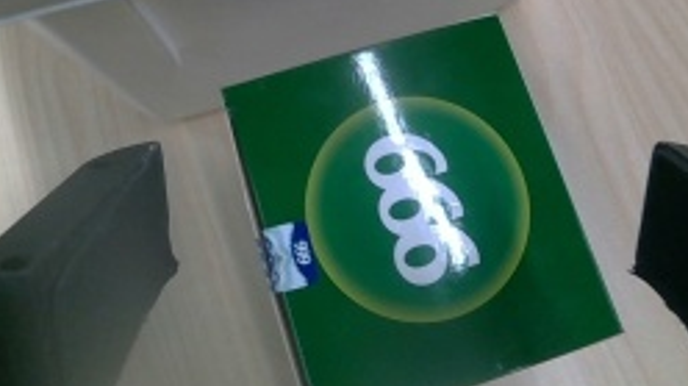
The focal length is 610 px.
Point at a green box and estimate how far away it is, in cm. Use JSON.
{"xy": [436, 281], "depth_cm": 14.1}
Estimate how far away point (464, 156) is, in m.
0.149
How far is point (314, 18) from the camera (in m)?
0.177
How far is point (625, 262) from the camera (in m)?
0.220
